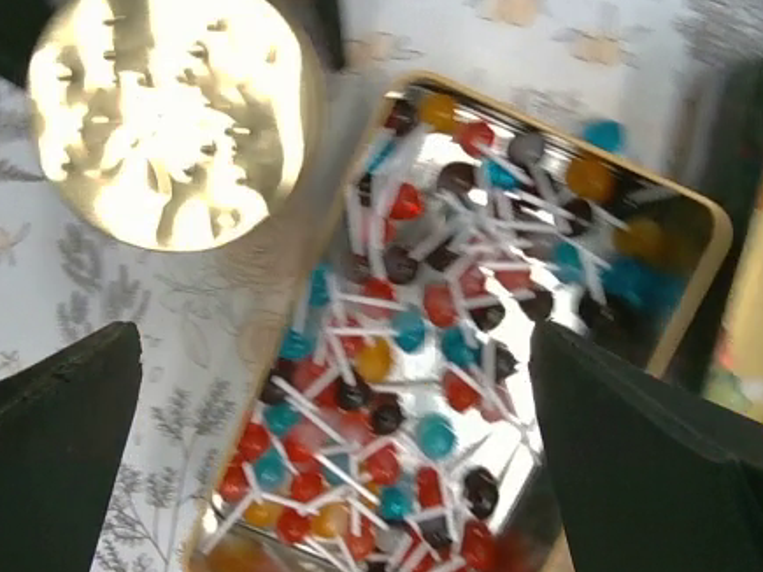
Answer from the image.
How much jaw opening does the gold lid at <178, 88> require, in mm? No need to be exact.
81

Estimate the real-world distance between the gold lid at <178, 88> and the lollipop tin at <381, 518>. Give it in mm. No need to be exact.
176

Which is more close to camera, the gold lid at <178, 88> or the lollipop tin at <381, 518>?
gold lid

